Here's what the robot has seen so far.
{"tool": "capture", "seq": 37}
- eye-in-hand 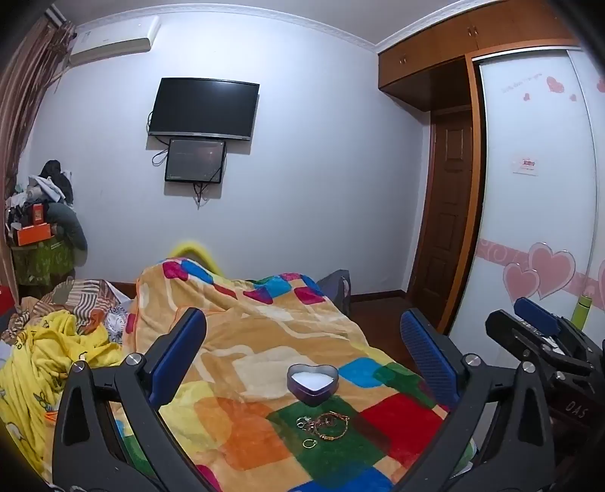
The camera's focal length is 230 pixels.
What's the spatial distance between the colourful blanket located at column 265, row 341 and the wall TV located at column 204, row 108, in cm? About 147.2 centimeters apart.
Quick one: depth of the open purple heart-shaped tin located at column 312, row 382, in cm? That's 38.9 centimeters.
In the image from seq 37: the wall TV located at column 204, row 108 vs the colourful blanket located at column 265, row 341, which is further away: The wall TV, I'd say.
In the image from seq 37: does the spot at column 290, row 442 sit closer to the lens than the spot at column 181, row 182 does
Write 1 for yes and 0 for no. 1
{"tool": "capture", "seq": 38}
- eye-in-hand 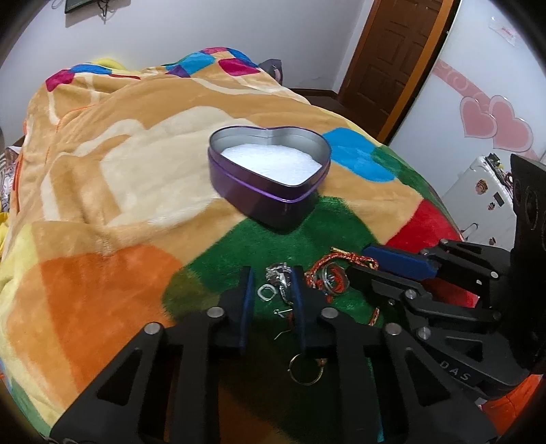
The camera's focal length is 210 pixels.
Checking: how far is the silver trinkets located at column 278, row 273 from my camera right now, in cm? It's roughly 12.3 centimeters from the lens.
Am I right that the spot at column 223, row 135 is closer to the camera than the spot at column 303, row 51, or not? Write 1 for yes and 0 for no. 1
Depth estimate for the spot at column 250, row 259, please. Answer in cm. The spot at column 250, row 259 sits about 12.8 centimeters away.
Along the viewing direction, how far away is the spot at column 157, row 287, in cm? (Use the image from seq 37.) It's roughly 68.7 centimeters from the lens.
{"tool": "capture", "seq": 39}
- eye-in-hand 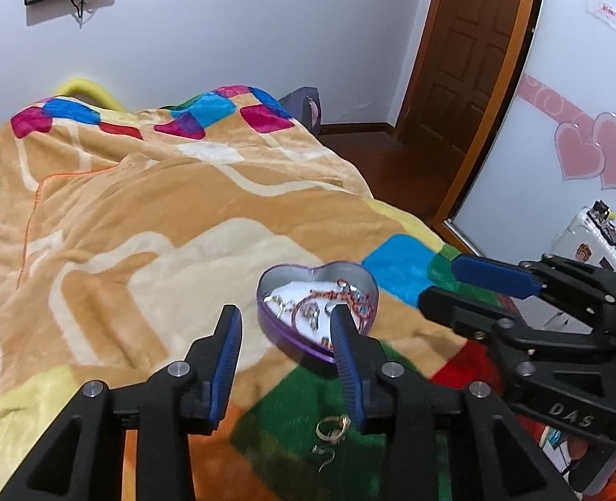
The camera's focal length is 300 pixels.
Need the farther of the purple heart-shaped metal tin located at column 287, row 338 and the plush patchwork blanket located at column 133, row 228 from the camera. Probably the plush patchwork blanket.
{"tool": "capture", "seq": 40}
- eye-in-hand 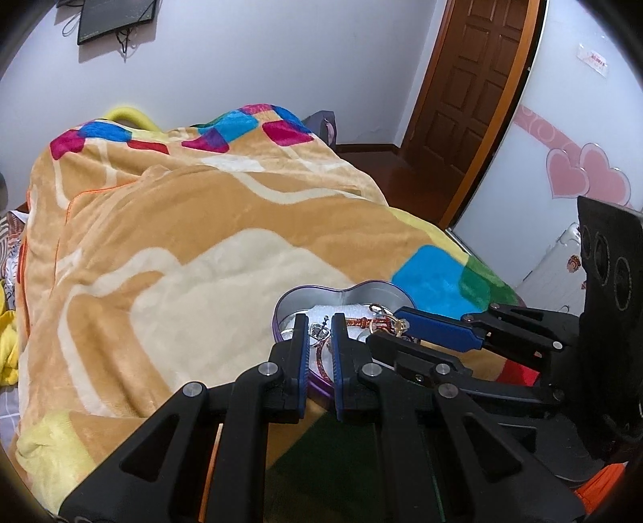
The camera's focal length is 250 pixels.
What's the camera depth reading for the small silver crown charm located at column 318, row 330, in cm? Depth: 15.6 centimeters.
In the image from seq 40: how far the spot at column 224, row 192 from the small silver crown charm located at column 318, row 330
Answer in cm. Around 18.0 centimeters.
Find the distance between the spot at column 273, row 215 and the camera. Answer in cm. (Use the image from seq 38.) It's about 13.5 centimeters away.
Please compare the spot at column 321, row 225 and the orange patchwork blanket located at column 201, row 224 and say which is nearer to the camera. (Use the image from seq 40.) The orange patchwork blanket located at column 201, row 224, it seems.
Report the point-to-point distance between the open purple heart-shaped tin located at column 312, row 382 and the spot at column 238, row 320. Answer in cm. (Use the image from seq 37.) About 26.6 centimeters apart.
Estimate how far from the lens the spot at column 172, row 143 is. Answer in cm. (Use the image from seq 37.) 124.6 centimeters or so.
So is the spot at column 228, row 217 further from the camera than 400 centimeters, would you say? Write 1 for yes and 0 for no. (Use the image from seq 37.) 0
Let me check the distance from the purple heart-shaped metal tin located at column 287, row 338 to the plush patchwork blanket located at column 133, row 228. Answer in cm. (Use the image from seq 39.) Just about 19.6 centimeters.
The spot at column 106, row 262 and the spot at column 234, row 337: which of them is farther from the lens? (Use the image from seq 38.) The spot at column 106, row 262, by depth.
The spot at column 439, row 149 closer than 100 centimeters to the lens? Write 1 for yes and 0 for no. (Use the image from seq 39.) 0
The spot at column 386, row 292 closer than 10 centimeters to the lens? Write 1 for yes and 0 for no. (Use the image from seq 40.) 0
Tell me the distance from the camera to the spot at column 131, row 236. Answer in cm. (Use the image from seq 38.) Its depth is about 11.9 centimeters.
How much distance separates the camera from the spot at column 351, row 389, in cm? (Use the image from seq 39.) 7.7 centimeters or so.
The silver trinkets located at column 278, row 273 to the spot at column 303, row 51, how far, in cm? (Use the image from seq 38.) Estimated: 191.3 centimeters.
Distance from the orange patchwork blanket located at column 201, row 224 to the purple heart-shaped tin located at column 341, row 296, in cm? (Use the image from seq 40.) Somewhere around 14.7 centimeters.
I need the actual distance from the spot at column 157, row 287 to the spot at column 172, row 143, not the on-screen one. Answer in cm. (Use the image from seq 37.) It's about 104.0 centimeters.
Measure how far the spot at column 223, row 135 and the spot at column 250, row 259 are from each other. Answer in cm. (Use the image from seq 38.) approx 10.8 centimeters
